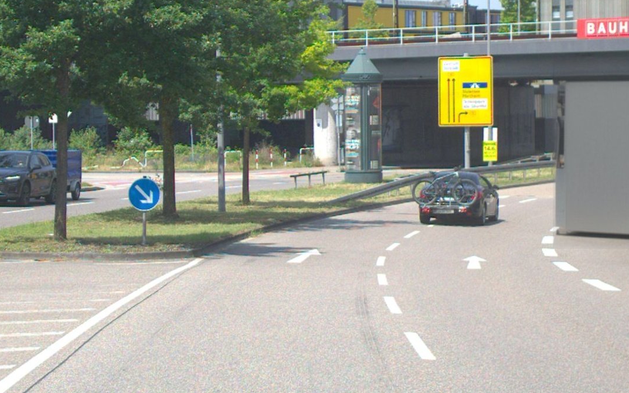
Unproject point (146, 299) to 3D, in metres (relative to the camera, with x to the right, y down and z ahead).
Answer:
(-2.06, 1.26, 24.58)

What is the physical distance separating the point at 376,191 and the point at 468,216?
11.8 meters

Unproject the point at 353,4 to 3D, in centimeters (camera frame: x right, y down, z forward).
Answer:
(101, -497, 5256)

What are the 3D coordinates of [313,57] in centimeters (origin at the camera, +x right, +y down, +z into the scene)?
(-3, -406, 5902)

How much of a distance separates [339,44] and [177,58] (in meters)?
23.2

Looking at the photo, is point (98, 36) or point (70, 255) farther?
point (98, 36)

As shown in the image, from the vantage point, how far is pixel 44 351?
17.4m

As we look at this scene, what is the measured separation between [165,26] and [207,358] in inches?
762

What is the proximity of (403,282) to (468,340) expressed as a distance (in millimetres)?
10125

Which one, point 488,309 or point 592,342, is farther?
point 488,309

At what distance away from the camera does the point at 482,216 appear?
53305 millimetres

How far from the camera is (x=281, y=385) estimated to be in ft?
49.5

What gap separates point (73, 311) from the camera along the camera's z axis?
22.3m

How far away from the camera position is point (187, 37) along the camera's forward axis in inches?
1435

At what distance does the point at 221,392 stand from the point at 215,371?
1.57 metres

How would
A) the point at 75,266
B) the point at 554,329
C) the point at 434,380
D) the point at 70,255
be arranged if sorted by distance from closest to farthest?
the point at 434,380 < the point at 554,329 < the point at 75,266 < the point at 70,255

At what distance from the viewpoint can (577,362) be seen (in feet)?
57.9

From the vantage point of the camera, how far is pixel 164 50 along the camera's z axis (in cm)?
3726

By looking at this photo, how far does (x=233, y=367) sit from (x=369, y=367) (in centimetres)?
115

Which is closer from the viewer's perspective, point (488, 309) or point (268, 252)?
point (488, 309)

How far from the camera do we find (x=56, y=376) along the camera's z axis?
15350 mm

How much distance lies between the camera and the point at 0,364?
16.2 meters

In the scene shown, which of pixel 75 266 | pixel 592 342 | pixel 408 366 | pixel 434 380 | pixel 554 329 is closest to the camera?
pixel 434 380
